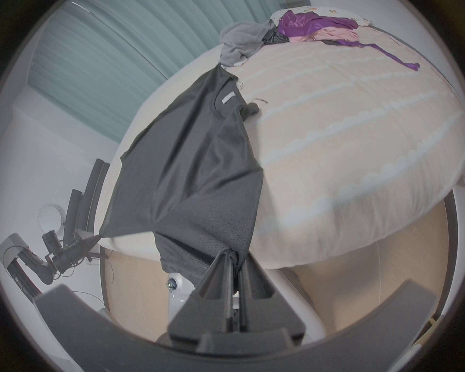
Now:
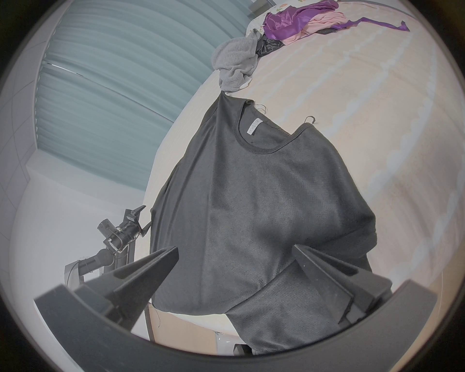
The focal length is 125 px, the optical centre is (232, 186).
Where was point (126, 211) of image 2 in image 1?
[97, 160]
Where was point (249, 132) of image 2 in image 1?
[223, 101]
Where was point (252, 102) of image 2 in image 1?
[236, 78]
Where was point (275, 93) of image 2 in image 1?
[256, 76]
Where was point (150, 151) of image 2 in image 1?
[136, 104]
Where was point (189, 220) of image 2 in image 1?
[157, 162]
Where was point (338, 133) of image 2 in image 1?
[281, 112]
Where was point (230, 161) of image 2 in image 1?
[201, 118]
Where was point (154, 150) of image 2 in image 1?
[141, 103]
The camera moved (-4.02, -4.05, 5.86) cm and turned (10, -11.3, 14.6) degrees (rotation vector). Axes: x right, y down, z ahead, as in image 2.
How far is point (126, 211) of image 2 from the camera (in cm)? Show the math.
In image 1: (97, 160)
Lens distortion: too large to triangulate
Estimated depth ≈ 181.8 cm
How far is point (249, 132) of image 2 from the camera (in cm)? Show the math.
In image 1: (223, 101)
Lens distortion: too large to triangulate
Estimated depth ≈ 20.8 cm
